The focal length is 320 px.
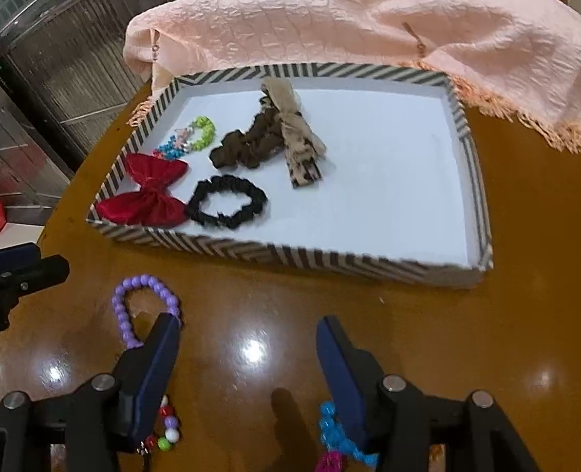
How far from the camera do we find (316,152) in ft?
0.865

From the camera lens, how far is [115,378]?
0.068m

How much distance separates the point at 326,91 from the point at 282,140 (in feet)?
0.362

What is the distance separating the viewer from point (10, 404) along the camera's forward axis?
0.047 metres

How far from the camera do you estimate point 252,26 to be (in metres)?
0.346

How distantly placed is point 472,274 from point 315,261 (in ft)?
0.351

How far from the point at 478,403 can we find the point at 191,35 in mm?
501

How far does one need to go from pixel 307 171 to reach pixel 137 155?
0.580 feet

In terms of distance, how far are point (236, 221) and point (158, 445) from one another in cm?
18.4

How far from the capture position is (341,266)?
0.209m

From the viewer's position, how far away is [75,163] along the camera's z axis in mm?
1198

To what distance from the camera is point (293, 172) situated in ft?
0.875

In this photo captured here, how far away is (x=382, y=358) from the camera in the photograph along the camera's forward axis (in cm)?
18.9

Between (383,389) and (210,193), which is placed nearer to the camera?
(383,389)

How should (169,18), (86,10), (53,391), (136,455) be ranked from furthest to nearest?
(86,10)
(169,18)
(53,391)
(136,455)

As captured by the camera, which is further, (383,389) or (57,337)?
(57,337)

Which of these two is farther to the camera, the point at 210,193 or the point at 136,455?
the point at 210,193

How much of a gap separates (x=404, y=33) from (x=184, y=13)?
30.1cm

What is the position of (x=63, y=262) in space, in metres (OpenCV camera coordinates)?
(-0.144, 0.017, 0.164)

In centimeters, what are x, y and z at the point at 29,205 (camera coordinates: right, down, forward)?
(-183.9, -23.3, 166.5)

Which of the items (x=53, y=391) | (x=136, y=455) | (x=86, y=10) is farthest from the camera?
(x=86, y=10)

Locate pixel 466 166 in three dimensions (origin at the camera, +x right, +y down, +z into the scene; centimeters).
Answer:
(15.2, -5.8, 23.3)

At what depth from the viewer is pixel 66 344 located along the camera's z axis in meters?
0.224
